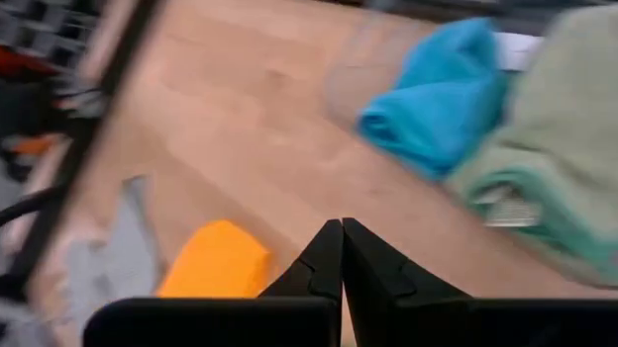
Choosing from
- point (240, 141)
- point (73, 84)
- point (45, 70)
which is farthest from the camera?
point (45, 70)

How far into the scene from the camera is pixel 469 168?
0.879 ft

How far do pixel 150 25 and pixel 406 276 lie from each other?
0.74 metres

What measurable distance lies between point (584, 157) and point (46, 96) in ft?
2.50

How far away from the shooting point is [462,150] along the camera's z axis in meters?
0.28

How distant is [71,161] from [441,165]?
0.70m

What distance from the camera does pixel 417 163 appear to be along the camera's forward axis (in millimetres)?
283

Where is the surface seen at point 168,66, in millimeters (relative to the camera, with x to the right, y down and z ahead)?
(-255, -194, 582)

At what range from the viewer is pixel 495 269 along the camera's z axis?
0.928ft

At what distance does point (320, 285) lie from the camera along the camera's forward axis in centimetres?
6.2

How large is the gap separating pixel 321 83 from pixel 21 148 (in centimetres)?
242.2

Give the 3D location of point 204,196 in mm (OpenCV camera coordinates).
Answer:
(-155, 34, 475)

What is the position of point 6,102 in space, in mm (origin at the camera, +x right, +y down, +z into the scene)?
(-498, -117, 523)

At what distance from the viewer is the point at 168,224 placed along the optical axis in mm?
500

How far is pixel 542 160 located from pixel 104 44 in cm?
81.5

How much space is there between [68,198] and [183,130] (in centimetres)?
34.3

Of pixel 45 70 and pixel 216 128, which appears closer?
pixel 216 128

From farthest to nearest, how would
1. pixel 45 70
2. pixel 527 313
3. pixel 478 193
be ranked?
pixel 45 70
pixel 478 193
pixel 527 313

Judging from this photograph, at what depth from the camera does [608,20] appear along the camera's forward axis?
0.673 feet

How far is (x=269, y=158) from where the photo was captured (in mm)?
432

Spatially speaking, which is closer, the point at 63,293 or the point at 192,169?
the point at 192,169

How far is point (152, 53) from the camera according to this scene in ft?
2.02

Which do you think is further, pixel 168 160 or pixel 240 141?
pixel 168 160
